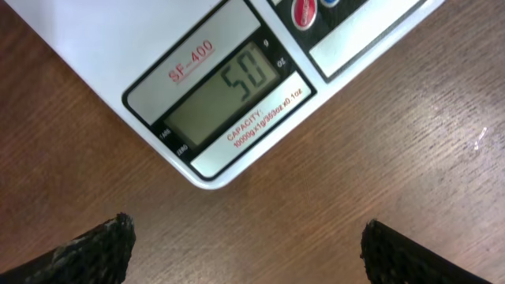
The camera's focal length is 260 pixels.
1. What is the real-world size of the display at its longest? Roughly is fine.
5 cm, roughly.
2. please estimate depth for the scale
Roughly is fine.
I'd estimate 11 cm.
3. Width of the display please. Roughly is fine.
Best guess: 2 cm.
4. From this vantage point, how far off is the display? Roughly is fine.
11 cm from the camera.
